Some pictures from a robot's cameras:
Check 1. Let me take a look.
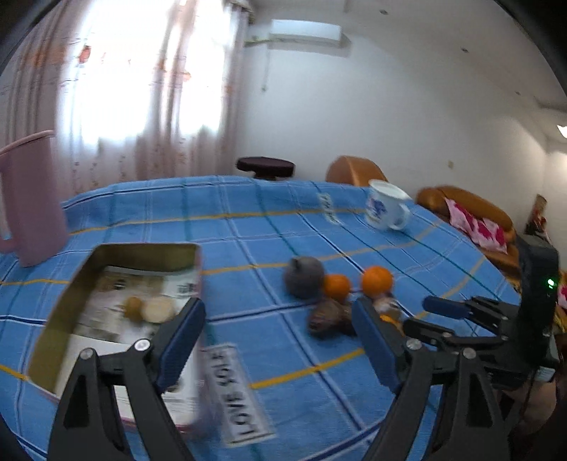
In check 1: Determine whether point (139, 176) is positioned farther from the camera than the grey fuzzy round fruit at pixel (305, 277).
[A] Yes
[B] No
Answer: [A]
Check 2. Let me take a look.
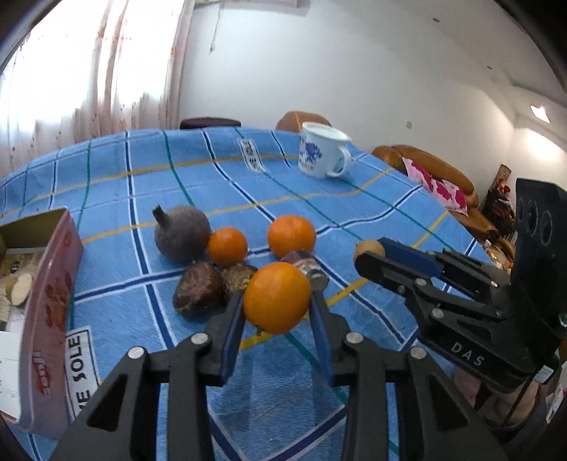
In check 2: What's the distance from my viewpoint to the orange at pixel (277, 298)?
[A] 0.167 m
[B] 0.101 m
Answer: [B]
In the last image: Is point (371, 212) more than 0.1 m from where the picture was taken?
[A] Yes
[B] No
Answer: [A]
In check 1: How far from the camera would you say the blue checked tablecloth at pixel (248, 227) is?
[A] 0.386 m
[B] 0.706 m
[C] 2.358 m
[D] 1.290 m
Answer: [A]
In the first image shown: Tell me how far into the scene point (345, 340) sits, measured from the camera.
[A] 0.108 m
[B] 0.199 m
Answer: [B]
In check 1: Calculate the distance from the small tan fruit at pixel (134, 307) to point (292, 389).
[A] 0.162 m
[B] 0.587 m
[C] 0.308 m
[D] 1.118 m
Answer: [A]
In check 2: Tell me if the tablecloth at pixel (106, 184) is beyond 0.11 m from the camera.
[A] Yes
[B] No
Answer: [A]
